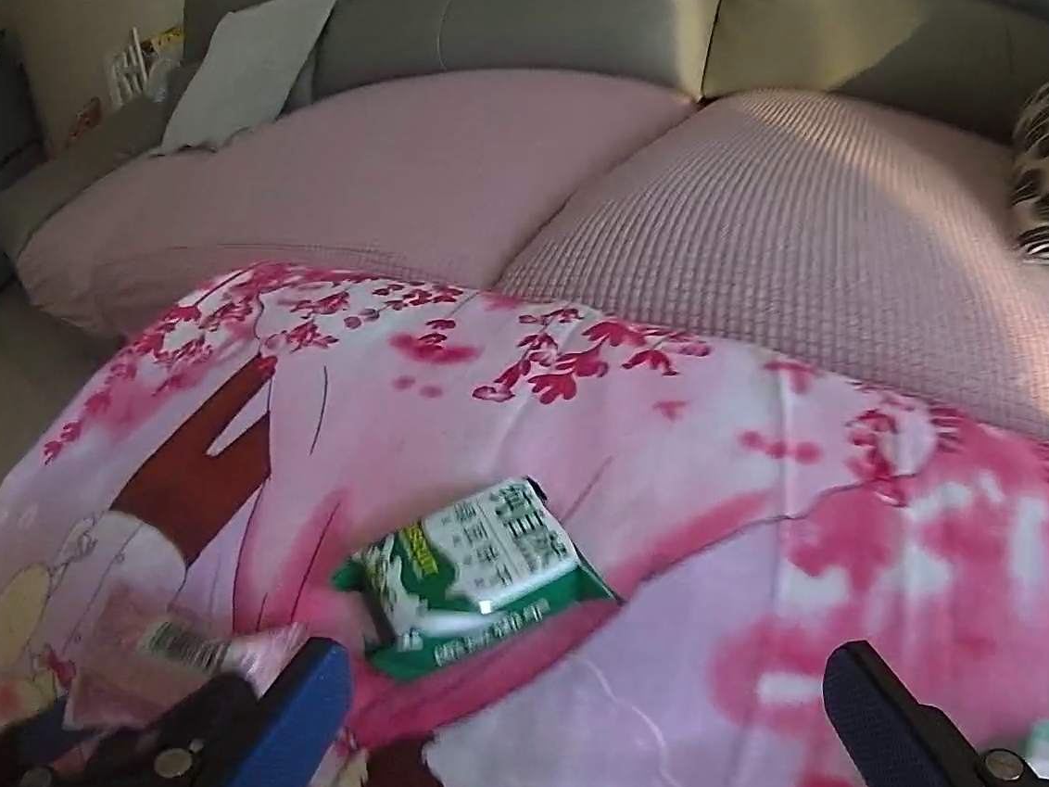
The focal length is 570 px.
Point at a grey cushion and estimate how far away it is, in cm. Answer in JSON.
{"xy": [955, 57], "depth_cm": 44.1}
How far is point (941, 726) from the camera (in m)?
0.072
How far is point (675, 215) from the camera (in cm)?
33.8
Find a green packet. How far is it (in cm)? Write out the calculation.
Location: (477, 572)
Edges: (374, 621), (568, 537)
Apparent size = √((568 - 374)² + (621 - 537)²) = 211 px
Real size ≈ 6.6 cm
Depth = focal length · real size / apparent size = 570 · 6.6 / 211 = 17.8 cm
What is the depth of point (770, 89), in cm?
59.5
